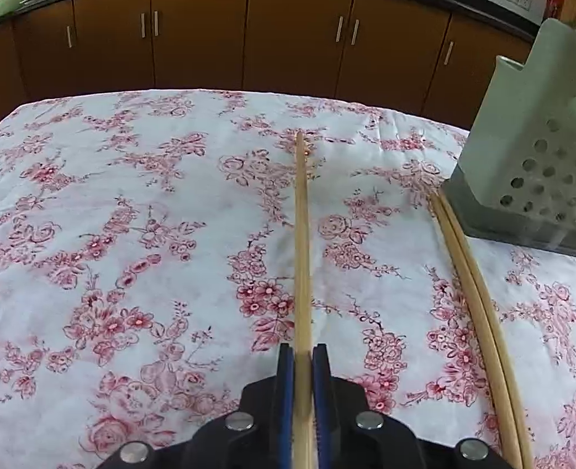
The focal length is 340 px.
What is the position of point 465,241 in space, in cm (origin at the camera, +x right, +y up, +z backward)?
(10.5, -0.2, -18.2)

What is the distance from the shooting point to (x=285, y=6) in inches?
41.79

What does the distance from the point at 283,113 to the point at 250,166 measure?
0.088 metres

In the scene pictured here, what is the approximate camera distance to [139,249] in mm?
160

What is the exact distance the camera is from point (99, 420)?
0.099 metres

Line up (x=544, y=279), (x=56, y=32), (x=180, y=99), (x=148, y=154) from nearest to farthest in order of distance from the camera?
(x=544, y=279), (x=148, y=154), (x=180, y=99), (x=56, y=32)

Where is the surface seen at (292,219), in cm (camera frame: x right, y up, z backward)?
(0.3, 0.8, -18.5)

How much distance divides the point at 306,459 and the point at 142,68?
1.524 meters

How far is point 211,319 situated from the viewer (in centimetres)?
13.7

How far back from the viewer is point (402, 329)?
142 mm

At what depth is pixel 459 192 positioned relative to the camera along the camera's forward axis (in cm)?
20.4

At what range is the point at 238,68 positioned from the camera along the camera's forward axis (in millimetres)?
1250

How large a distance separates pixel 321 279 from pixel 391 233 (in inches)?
2.20

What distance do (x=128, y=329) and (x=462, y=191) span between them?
8.16 inches

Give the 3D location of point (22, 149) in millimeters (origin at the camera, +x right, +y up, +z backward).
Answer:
(-233, 83, -225)

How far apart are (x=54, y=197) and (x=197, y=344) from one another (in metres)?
0.146

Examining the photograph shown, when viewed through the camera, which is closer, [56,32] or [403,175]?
[403,175]

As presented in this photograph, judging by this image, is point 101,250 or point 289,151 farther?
point 289,151

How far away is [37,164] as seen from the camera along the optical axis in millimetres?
209

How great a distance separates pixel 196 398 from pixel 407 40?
138.7 centimetres

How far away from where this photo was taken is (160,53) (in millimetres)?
1189

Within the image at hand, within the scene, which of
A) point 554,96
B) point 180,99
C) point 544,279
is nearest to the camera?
point 554,96

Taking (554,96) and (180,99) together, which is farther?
(180,99)
